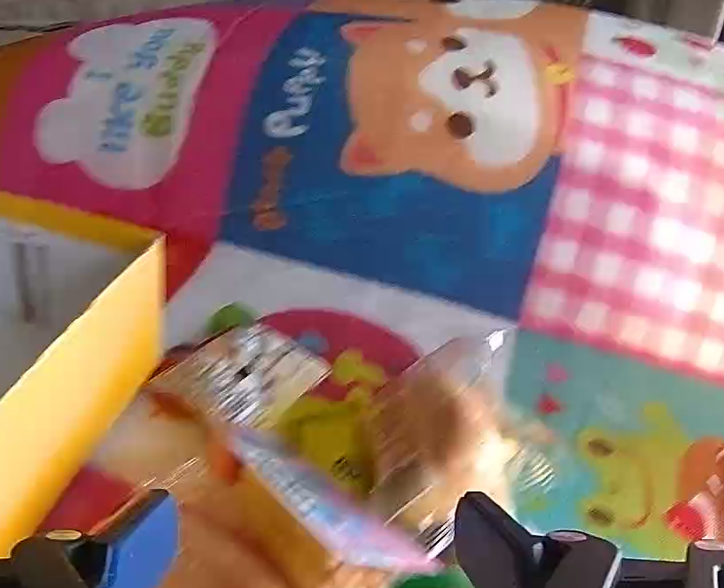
Operator: Nearer to camera: point (710, 266), or point (120, 472)?
Robot: point (120, 472)
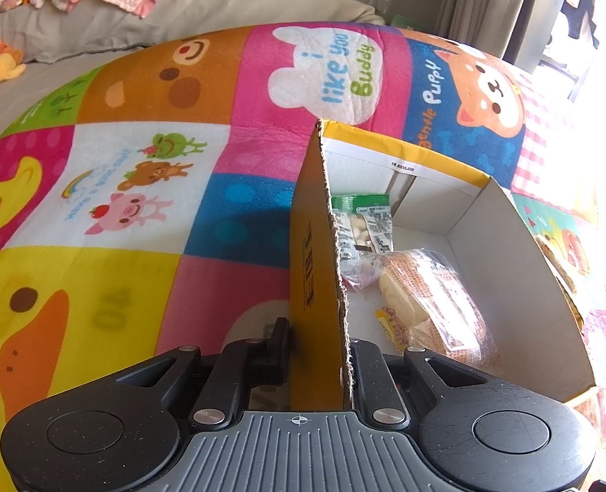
Operator: Nearer to camera: point (94, 84), or point (499, 119)?
Robot: point (94, 84)
